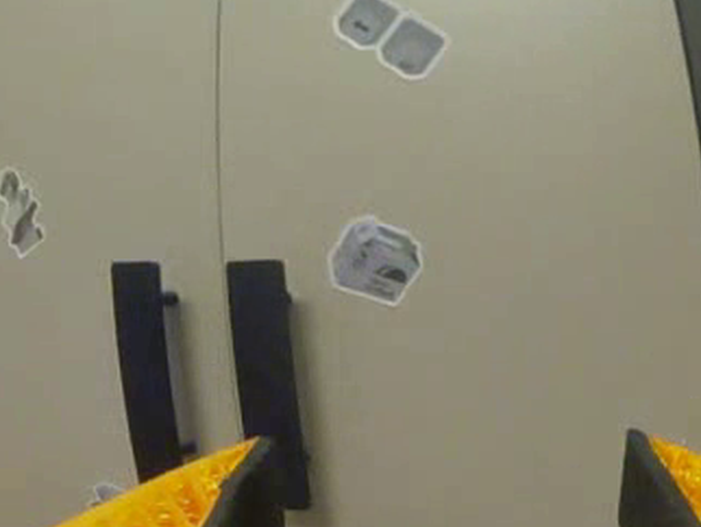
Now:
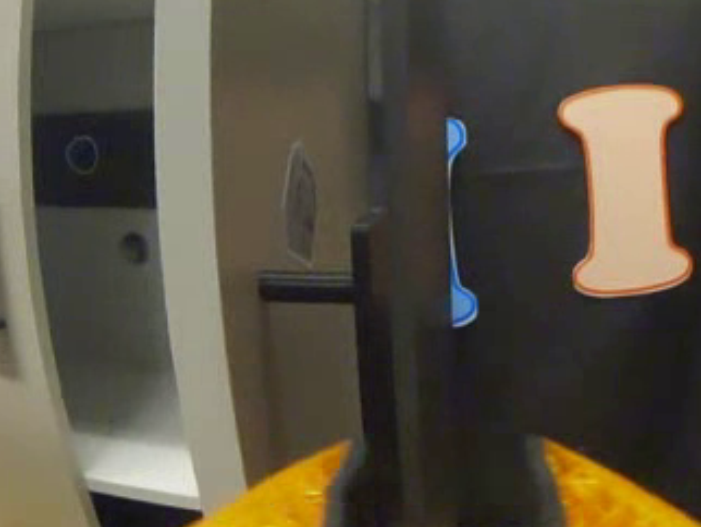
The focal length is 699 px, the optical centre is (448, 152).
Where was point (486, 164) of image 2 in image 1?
hidden
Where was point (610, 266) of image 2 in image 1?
out of view
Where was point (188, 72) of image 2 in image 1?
moved
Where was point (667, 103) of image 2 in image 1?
out of view
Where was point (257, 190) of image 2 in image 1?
moved
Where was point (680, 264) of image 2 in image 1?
out of view
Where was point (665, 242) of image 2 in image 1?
out of view
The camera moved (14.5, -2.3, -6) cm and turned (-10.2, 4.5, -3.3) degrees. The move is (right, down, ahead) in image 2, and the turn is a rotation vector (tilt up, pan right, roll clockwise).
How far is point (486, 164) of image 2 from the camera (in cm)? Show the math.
In image 1: hidden, so can't triangulate
Depth ~ 94.2 cm
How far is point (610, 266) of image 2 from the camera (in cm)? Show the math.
In image 1: out of view, so can't triangulate
Depth ~ 93.3 cm
